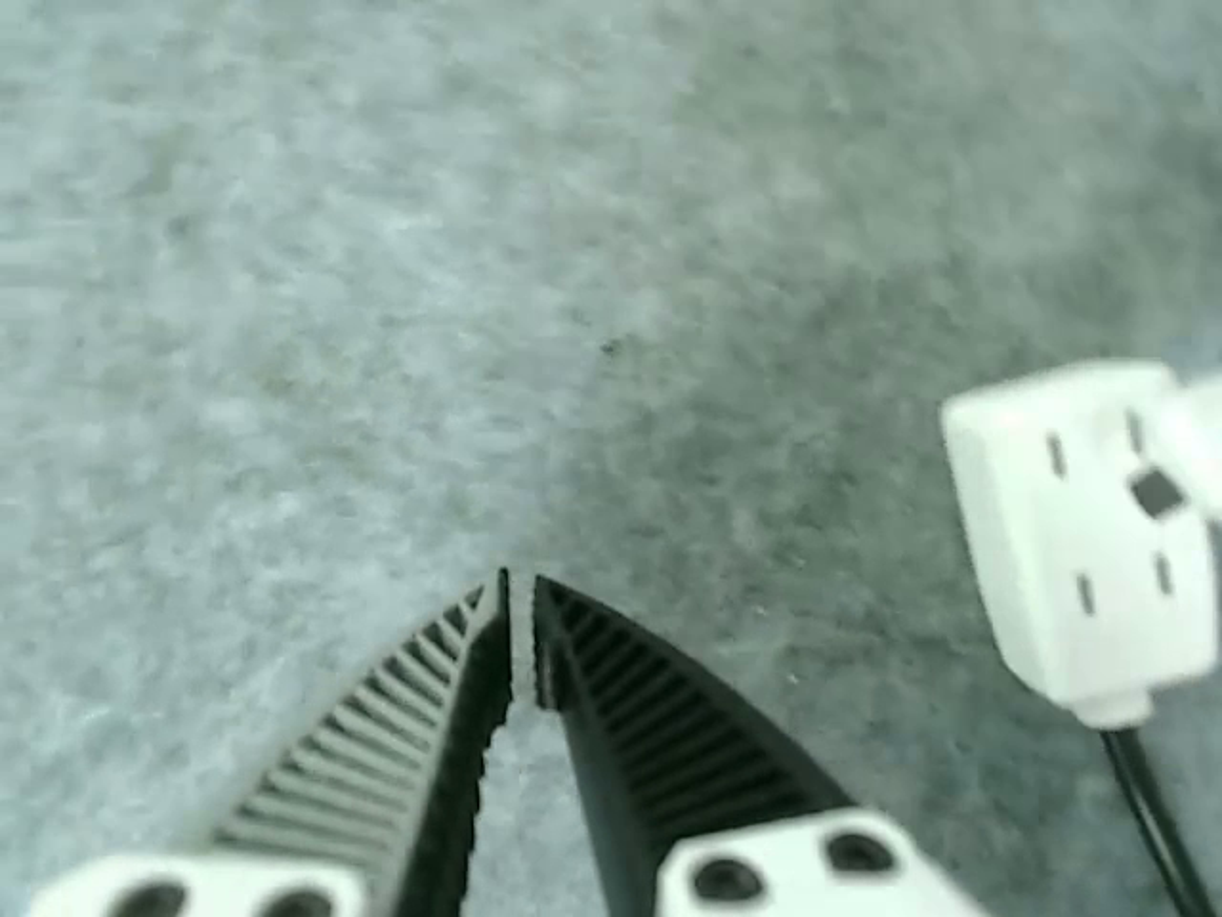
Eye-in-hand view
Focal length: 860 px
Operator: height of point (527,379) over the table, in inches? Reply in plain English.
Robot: Point (527,379) is 0.0 in above the table.
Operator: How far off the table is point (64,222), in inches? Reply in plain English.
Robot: Relative to the table, the height of point (64,222) is 0.0 in.
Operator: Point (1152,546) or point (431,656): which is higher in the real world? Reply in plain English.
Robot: The one that's higher is point (431,656).
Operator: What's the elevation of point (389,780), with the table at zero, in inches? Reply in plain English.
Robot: Point (389,780) is 2.8 in above the table.
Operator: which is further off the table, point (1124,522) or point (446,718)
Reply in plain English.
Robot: Of point (1124,522) and point (446,718), point (446,718) is higher.
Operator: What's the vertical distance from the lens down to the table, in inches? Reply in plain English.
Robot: The lens's height over the table is 6.1 in.
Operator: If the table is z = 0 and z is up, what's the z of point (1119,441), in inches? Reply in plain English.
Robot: Relative to the table, the height of point (1119,441) is 0.9 in.
